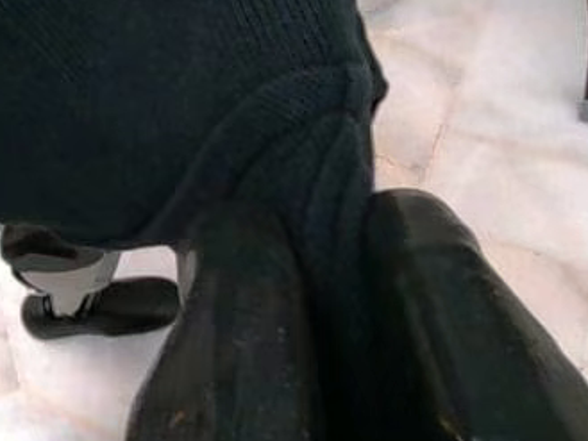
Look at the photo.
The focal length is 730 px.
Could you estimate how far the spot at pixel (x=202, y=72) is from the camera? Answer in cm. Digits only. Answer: 10.4
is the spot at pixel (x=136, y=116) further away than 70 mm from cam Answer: Yes
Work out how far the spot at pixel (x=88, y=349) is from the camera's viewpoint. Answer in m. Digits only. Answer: 0.773
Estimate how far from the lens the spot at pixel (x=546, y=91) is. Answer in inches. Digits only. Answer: 33.6
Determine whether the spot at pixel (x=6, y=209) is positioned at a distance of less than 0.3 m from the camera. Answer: Yes
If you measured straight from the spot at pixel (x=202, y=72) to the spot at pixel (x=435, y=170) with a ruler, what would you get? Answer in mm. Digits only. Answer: 727
